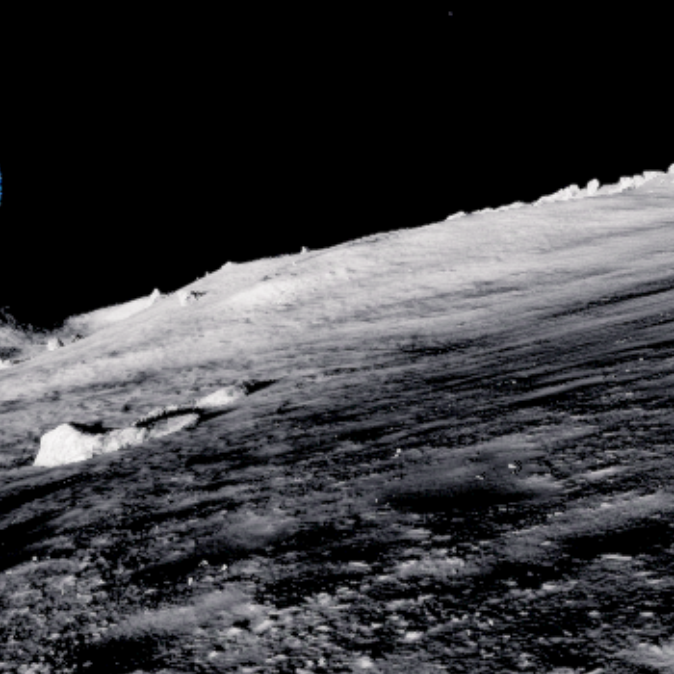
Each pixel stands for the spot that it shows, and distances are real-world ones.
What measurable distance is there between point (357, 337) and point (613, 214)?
4690 centimetres

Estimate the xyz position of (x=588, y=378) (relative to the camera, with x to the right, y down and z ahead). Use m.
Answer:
(2.97, 0.47, 7.15)

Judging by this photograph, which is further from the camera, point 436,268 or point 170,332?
point 170,332

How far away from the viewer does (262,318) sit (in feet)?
208

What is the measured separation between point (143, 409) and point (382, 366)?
13.1 m

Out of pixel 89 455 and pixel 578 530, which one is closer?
pixel 578 530

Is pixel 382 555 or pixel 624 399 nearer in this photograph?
pixel 382 555

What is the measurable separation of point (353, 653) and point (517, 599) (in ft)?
2.10

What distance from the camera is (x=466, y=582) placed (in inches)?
108

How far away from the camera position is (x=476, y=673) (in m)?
2.07

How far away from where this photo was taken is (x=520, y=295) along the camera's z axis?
1584 inches

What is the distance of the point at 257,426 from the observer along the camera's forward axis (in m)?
14.1

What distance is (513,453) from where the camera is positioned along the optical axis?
4.66 metres

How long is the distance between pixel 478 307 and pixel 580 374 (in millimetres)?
32696

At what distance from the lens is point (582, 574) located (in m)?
2.48

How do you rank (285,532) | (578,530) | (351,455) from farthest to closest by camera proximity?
(351,455)
(285,532)
(578,530)

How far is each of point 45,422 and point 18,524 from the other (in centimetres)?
2829

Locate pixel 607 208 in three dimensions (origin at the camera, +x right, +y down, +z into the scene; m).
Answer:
(34.54, -16.30, 74.30)

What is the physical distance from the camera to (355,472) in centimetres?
568

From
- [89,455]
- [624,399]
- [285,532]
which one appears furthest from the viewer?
[89,455]

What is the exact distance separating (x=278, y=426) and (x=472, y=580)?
1002 cm

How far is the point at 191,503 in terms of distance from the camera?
21.7 feet

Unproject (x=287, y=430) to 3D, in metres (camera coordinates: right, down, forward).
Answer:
(-0.81, 1.57, 11.28)
